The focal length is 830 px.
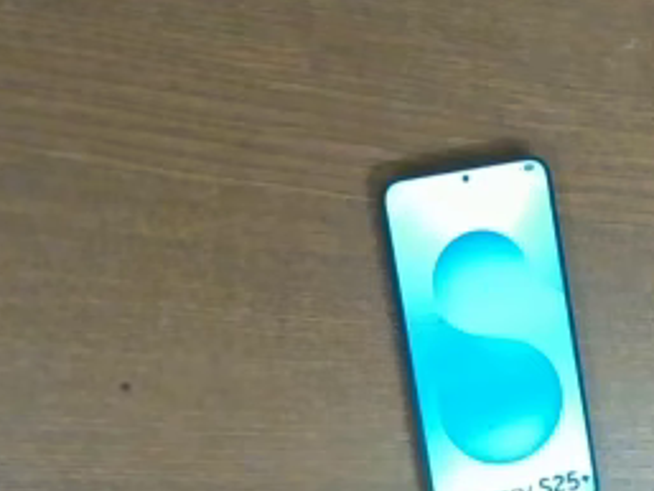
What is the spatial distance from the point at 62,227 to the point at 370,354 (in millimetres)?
139

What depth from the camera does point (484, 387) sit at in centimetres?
35.7

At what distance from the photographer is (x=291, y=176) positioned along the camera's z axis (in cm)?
35.7

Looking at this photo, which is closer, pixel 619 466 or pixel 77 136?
pixel 77 136

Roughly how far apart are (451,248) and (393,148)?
0.050m

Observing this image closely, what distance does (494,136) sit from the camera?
36.3 centimetres

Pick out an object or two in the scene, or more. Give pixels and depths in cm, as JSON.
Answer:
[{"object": "phone", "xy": [494, 354], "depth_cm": 35.6}]

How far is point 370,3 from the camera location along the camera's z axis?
0.357m

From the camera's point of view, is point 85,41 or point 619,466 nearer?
point 85,41

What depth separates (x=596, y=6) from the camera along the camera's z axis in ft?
1.198

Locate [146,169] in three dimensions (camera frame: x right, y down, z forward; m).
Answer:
(-0.074, -0.032, 0.352)

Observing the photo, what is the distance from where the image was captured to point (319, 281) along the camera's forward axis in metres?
0.359

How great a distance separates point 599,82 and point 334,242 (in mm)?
142

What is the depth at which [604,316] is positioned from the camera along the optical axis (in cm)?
37.0

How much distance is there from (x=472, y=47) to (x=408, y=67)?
0.030 m

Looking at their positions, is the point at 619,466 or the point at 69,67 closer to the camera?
the point at 69,67

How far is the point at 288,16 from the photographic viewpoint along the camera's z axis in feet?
1.163

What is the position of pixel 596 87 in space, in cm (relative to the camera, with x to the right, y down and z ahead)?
(12.4, -7.2, 36.6)
